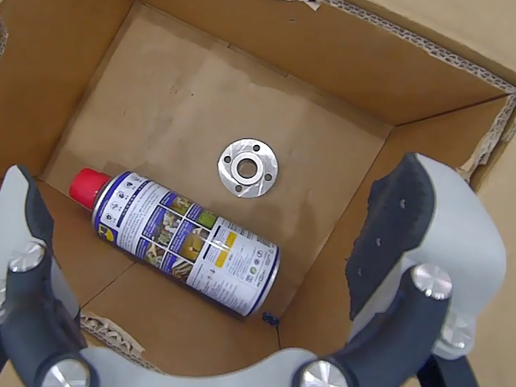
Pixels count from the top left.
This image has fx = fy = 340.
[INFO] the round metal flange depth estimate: 13.0 inches.
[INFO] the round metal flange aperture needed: 2.3 inches.
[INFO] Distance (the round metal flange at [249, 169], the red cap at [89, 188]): 5.9 inches.
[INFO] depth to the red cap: 11.9 inches.
